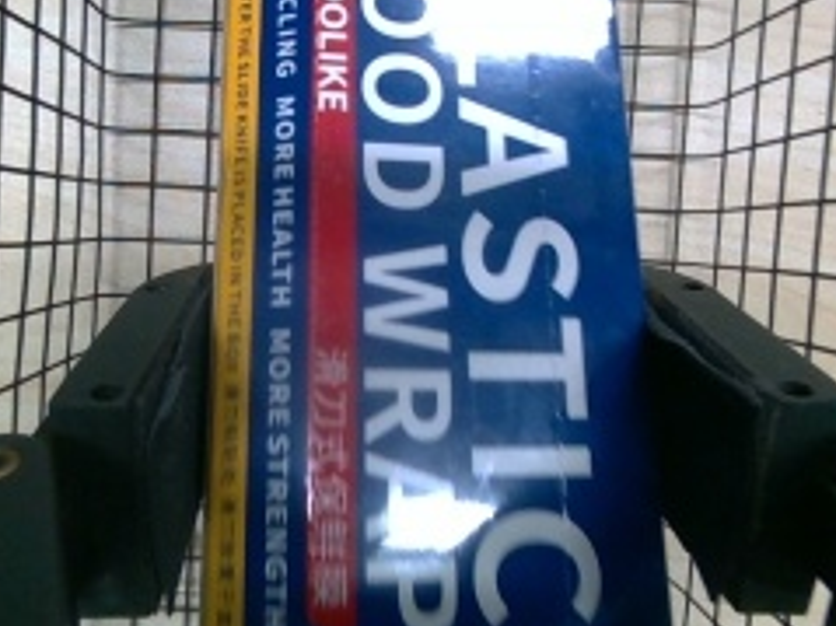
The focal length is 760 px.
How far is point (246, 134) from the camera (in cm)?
7.5
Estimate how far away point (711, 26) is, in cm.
18.5
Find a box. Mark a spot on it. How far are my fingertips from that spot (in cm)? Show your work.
Where the fingertips would meet: at (407, 323), depth ≈ 11.4 cm
Box: at (431, 526), depth ≈ 6.7 cm
Ahead = object depth - fingertip depth = 6.7 - 11.4 = -4.7 cm
Right of the fingertips ≈ -0.2 cm
Down from the fingertips ≈ 1.5 cm
Straight-line distance = sqrt(ahead^2 + right^2 + down^2) = sqrt((-4.7)^2 + (-0.2)^2 + 1.5^2) = 4.9 cm
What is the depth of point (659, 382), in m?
0.08
